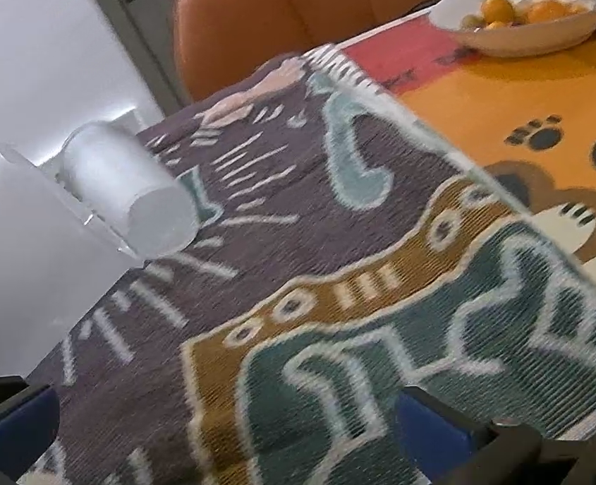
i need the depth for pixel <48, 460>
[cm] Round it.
24 cm or so.
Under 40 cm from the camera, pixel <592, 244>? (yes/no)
yes
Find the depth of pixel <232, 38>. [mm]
Close to 822 mm.
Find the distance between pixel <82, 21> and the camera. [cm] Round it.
It's about 156 cm away.
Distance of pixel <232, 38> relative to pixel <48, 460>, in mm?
Close to 739 mm.
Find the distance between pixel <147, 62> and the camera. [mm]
It's about 1677 mm away.
